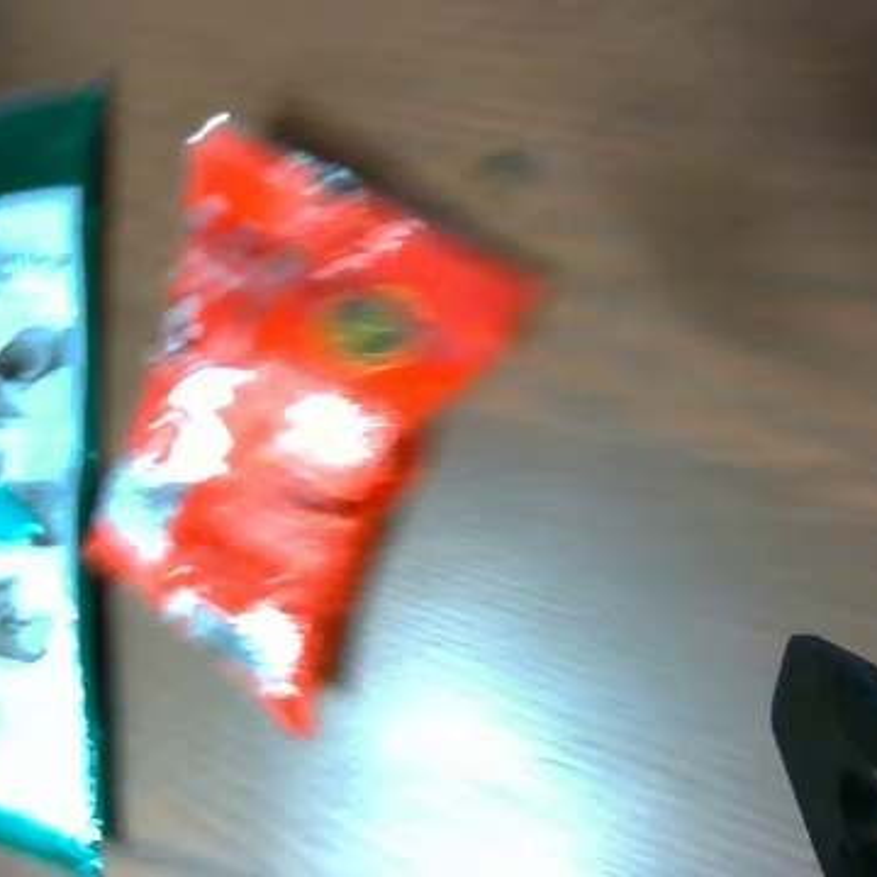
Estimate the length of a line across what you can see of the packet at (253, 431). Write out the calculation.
Physical span: about 15.0 cm
Opposite edges: (161, 613), (375, 195)
Span in pixels = sqrt((375 - 161)^2 + (613 - 195)^2) = 470 px
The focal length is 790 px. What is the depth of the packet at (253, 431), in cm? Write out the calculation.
Depth = focal length * physical span / span in pixels = 790 * 15.0 / 470 = 25.2 cm
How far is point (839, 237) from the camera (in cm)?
20.4
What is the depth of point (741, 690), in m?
0.22
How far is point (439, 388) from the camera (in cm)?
22.4
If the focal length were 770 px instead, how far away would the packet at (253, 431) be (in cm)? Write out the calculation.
Depth = focal length * physical span / span in pixels = 770 * 15.0 / 470 = 24.6 cm
